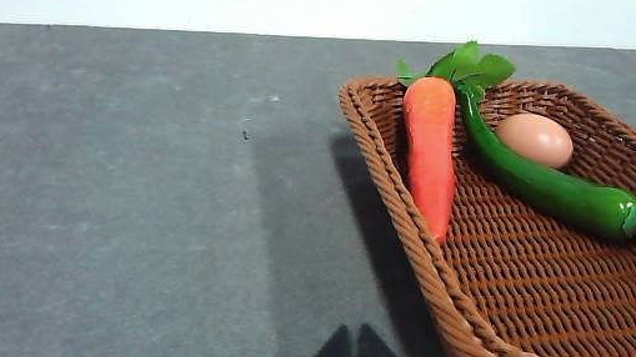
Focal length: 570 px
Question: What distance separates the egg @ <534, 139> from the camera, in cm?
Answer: 41.5cm.

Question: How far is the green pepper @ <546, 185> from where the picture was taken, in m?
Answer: Roughly 0.378m.

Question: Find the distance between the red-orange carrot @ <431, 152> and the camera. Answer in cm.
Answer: Depth: 36.9cm.

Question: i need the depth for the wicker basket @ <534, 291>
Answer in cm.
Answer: 32.2cm or so.

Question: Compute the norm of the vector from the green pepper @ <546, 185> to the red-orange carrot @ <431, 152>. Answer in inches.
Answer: Around 3.2in.

